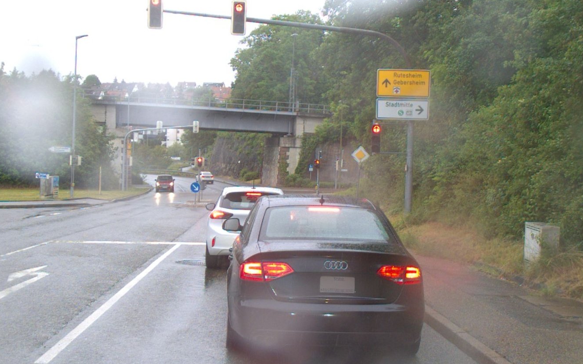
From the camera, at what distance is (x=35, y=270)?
11.9m

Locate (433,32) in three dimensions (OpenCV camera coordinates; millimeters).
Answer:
(6273, -6292, 31466)

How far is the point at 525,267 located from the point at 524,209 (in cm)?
179

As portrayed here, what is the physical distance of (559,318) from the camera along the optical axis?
27.6ft

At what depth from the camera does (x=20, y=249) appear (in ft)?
50.8

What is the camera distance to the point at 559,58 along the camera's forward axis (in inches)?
545

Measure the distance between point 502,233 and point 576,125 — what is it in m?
3.35

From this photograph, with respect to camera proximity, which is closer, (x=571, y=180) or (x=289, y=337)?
(x=289, y=337)

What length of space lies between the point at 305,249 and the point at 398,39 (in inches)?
1231

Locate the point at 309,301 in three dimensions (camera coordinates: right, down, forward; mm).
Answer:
(146, 913, 5712)

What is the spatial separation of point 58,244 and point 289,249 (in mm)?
12548

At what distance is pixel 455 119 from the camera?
21422mm

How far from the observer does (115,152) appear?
6750cm

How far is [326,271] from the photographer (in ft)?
18.6

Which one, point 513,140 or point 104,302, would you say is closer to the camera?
point 104,302

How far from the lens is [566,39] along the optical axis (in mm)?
13314

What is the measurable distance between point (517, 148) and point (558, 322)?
629 centimetres

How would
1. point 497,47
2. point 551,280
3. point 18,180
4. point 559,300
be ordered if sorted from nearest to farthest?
point 559,300
point 551,280
point 497,47
point 18,180

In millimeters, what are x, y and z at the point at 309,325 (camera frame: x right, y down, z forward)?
(144, 1084, 5632)

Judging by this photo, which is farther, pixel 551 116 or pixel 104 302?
pixel 551 116

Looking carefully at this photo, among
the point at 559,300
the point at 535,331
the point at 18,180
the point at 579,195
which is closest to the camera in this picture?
the point at 535,331

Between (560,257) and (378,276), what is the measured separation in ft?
21.3

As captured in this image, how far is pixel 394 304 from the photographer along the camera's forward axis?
573 centimetres
